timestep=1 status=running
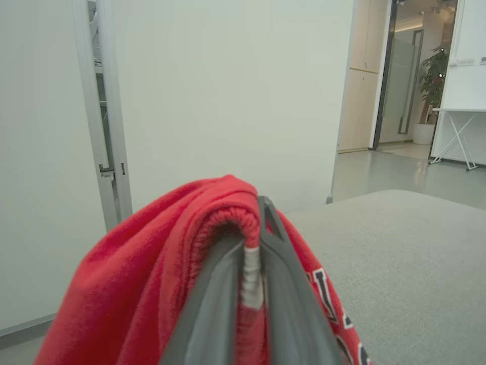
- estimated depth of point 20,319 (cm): 66.0
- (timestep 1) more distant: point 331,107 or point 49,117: point 331,107
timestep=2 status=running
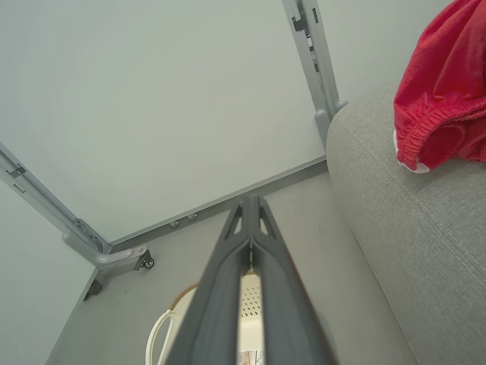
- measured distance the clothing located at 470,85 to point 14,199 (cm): 101.3
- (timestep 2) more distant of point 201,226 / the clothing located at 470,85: point 201,226
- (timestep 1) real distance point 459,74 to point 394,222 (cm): 331.5
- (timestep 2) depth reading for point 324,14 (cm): 62.5
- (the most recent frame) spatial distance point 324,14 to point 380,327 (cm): 72.5
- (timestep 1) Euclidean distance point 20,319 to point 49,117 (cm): 56.6
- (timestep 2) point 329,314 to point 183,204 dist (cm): 60.7
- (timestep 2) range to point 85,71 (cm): 67.4
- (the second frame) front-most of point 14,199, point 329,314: point 329,314
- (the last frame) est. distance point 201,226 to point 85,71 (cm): 62.4
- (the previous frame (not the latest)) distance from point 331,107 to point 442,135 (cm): 285.7
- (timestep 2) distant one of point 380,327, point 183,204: point 183,204
